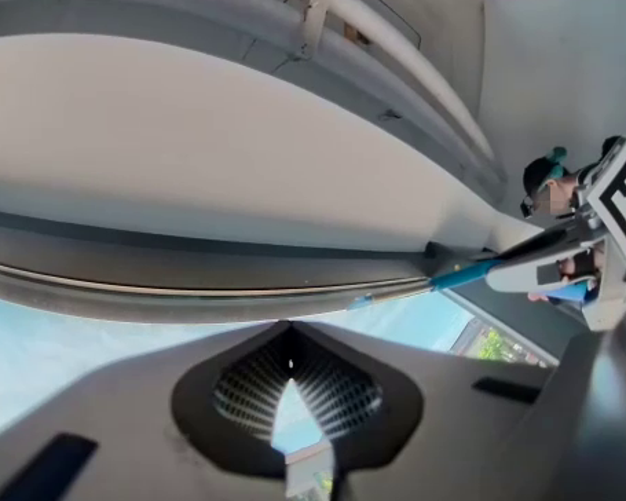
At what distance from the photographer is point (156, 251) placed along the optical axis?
0.279 metres

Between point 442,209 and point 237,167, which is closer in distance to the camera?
point 237,167

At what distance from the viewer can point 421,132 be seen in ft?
2.686

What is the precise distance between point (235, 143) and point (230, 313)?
29.7 cm

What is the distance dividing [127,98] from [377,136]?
45.4 centimetres

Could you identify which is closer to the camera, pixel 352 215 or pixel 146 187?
pixel 146 187

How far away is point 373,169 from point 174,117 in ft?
1.295

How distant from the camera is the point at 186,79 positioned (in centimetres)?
19.6

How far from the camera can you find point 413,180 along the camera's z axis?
20.42 inches

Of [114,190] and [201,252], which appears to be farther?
[201,252]

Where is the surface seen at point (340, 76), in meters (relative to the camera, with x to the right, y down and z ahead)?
(0.100, -0.539, 0.520)

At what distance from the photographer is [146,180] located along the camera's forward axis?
237 millimetres

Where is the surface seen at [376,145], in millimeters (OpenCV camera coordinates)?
(141, -222, 406)

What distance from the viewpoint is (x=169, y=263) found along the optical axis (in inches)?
11.36

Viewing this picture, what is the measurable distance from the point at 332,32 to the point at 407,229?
2.061 ft

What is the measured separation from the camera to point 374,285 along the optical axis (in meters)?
0.548

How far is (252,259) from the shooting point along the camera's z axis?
14.61 inches

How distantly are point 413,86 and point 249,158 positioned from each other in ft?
2.676

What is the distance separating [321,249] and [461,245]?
33.15 inches

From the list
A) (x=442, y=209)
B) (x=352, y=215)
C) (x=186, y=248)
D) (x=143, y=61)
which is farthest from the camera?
(x=442, y=209)

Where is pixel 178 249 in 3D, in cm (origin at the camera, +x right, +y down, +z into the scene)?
(-21.8, 0.4, 29.9)

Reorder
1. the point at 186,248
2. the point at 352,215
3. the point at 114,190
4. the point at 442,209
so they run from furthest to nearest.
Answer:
the point at 442,209, the point at 352,215, the point at 186,248, the point at 114,190

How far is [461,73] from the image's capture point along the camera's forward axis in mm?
1474
